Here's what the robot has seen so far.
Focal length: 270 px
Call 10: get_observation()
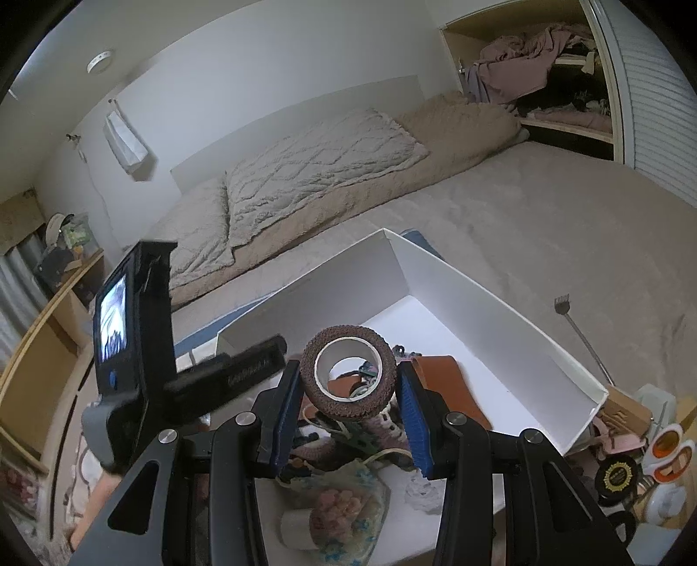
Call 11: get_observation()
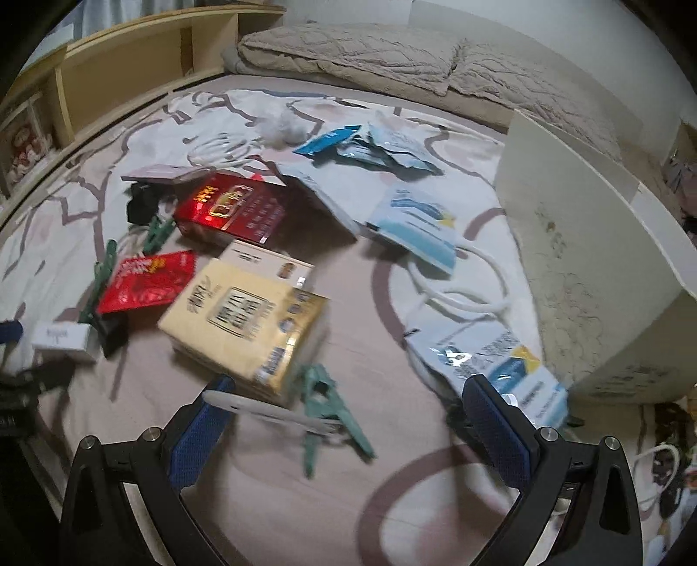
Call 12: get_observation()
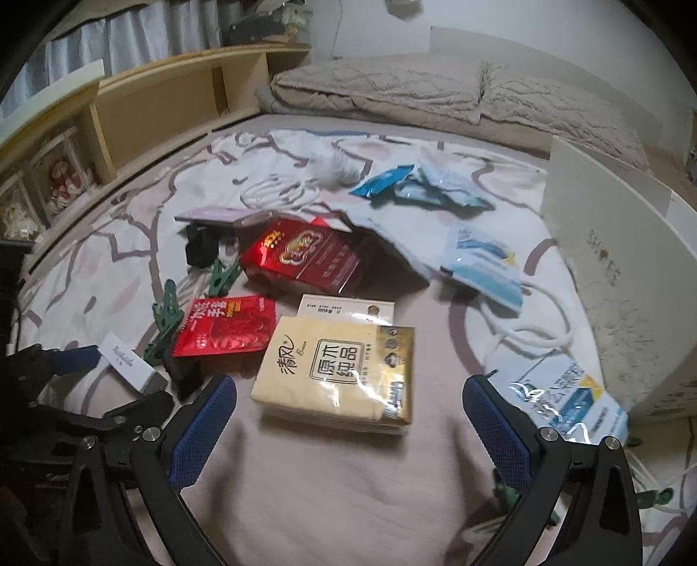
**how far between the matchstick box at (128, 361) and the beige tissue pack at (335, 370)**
About 13.9 cm apart.

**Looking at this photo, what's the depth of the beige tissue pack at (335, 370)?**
I'd estimate 12.1 cm.

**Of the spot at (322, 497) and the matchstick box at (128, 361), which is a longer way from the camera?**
The matchstick box at (128, 361) sits farther back.

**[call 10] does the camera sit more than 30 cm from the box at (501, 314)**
no

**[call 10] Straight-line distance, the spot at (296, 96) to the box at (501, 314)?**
The distance is about 111.5 cm.

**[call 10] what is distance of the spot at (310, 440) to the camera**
The depth is 25.3 cm.

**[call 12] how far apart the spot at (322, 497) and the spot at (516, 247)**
approx 26.5 cm

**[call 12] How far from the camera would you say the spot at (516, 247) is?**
23.0 cm, roughly.

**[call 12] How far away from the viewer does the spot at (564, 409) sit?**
That's 10.2 cm.

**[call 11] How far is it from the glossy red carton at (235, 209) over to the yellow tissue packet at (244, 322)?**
My estimate is 9.1 cm.

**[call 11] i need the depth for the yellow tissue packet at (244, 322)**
About 11.4 cm.

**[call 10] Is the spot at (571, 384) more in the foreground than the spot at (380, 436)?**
yes

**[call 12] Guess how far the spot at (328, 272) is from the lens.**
I'd say 16.9 cm.

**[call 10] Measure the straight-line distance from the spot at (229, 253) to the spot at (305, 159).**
Looks like 37.8 cm.

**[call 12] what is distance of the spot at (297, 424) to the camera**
Approximately 12.6 cm.

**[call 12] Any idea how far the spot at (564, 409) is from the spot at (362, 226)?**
I get 16.7 cm.

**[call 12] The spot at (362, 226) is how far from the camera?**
17.1 cm, roughly.

